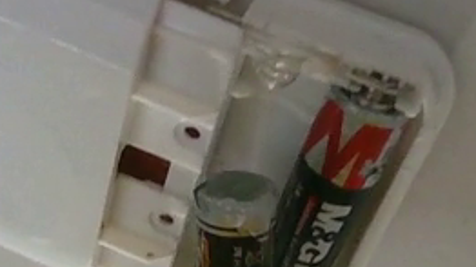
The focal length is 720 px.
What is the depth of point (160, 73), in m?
0.085
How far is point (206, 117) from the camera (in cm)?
8.7
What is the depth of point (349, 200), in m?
0.088
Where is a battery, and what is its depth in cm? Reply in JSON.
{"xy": [329, 195], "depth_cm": 8.8}
